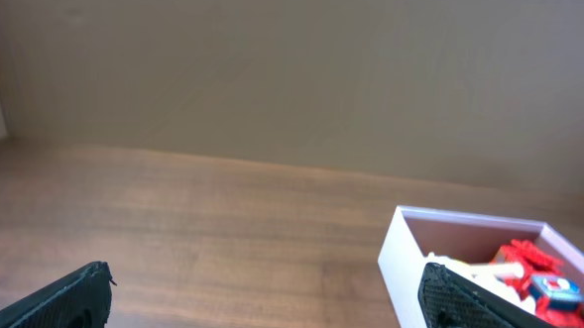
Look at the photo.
Q1. Current distance from fingertips to the box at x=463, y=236? Roughly is fine.
A1. About 0.41 m.

